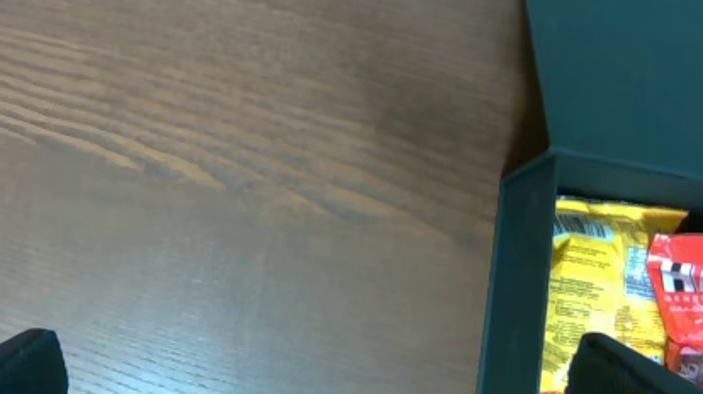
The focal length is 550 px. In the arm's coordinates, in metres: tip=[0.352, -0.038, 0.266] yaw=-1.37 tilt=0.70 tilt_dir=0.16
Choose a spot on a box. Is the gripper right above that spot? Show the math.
Box: pixel (698, 124)
Spot straight below the gripper: (293, 318)
Error right in the picture ≈ 0.240 m
Error up in the picture ≈ 0.115 m
Picture right, in the arm's axes = (cos(yaw), sin(yaw)) = (cos(-1.37), sin(-1.37)) = (0.199, -0.980)
Picture up, in the arm's axes = (-sin(yaw), cos(yaw)) = (0.980, 0.199)
Move = error right × picture right + error up × picture up = 0.240 × (0.199, -0.980) + 0.115 × (0.980, 0.199) = (0.160, -0.212) m
Goal = tip + move = (0.352, -0.038) + (0.160, -0.212) = (0.512, -0.250) m
Distance to move = √(0.160² + (-0.212)²) = 0.266 m
Lined up (within 0.02 m)? 0.266 ≥ 0.02, so no
